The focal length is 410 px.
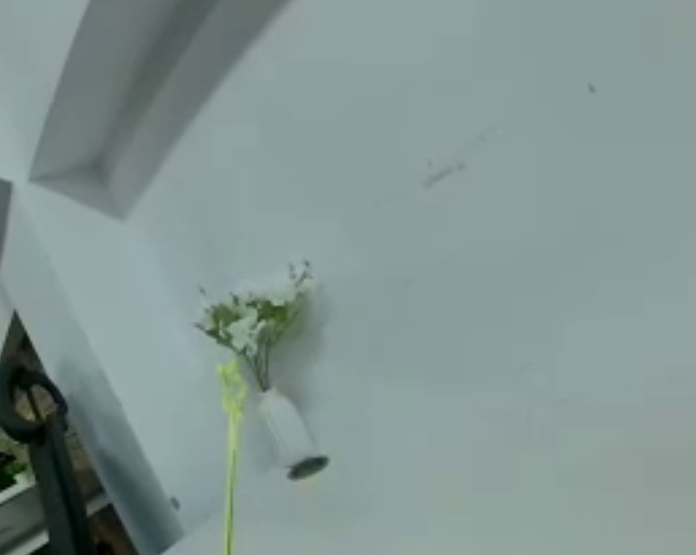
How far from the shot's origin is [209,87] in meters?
0.598

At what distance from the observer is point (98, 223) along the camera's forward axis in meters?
0.744

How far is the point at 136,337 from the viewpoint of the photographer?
0.703m

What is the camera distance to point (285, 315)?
0.549 meters

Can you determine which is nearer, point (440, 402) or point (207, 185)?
point (440, 402)

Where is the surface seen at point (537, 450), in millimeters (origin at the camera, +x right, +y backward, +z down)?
(196, -398, 155)

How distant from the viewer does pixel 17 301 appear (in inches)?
32.10

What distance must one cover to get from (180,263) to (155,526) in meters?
0.567

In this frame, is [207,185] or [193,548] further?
[207,185]

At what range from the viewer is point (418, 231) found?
20.01 inches

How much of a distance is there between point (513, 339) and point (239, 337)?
32.2 cm

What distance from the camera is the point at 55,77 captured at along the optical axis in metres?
0.528

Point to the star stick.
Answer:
(231, 485)

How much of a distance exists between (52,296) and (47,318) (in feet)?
0.310

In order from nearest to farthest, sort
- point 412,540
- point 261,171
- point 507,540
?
1. point 507,540
2. point 412,540
3. point 261,171

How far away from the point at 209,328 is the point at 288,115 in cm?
30.9

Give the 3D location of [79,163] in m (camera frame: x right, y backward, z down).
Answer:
(-0.525, -0.746, -0.272)

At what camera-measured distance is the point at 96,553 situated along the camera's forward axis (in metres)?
0.472
